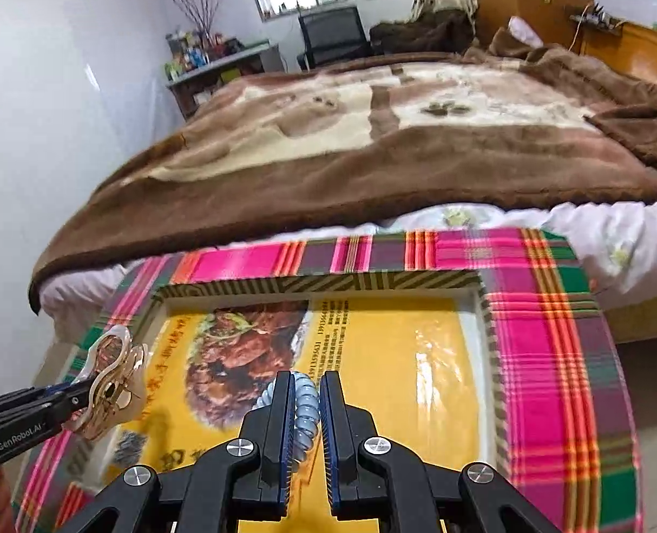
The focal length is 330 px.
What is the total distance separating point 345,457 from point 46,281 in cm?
77.6

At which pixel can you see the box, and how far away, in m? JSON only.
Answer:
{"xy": [414, 346], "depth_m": 0.251}

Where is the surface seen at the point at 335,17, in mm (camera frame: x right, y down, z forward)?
(89, -1775, 1875)

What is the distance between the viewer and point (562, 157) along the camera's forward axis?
527mm

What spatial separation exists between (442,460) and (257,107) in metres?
1.060

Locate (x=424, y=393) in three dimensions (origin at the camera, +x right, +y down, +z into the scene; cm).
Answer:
(7.0, 8.9, 22.1)

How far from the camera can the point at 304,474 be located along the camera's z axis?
0.192 meters

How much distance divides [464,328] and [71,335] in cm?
77.1

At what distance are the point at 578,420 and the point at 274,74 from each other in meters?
1.795

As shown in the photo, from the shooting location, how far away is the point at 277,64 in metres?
2.074

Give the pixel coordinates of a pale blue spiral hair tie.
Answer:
(303,412)

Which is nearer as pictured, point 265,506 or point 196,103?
point 265,506

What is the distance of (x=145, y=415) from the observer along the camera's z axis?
249mm

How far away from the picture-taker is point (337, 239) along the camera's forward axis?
0.376m

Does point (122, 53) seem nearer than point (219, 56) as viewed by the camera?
Yes

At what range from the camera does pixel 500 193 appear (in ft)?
1.537

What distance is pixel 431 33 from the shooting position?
1.632 m

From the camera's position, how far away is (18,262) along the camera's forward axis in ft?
3.026

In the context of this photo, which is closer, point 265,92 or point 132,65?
point 265,92
